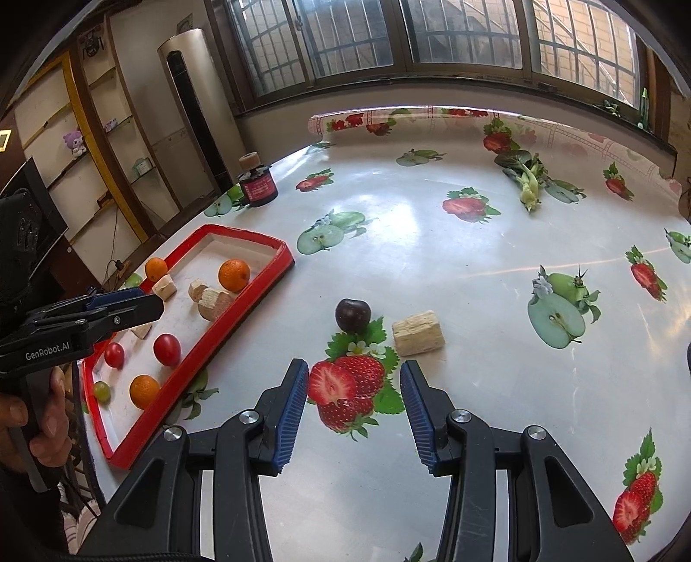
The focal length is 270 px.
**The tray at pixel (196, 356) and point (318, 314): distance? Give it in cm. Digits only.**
11.9

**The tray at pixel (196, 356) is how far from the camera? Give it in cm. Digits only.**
20.2

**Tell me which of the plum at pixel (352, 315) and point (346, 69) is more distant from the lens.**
point (346, 69)

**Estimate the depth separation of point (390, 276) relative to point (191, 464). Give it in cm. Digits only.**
18.8

